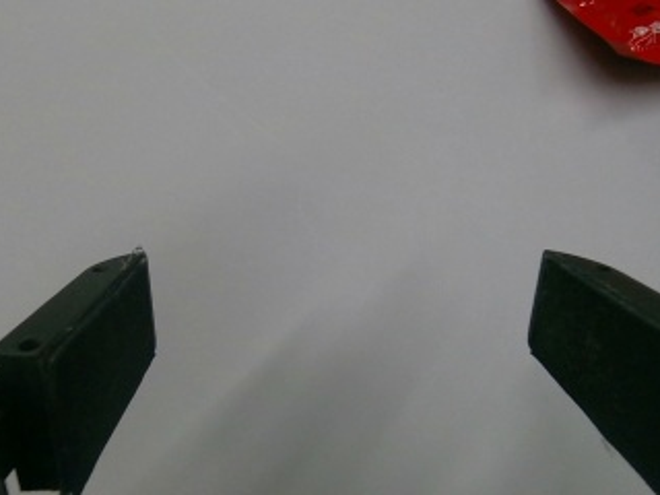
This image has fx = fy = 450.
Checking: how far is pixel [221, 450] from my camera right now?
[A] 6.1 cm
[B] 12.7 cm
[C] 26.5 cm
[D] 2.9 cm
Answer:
B
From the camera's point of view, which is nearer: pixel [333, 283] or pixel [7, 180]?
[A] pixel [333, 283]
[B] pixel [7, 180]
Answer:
A
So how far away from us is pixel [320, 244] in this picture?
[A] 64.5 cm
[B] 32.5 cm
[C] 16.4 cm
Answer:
C
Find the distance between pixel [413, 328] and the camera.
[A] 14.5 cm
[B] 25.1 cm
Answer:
A
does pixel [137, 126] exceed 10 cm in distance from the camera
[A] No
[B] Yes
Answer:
B
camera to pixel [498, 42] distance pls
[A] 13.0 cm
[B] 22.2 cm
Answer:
B
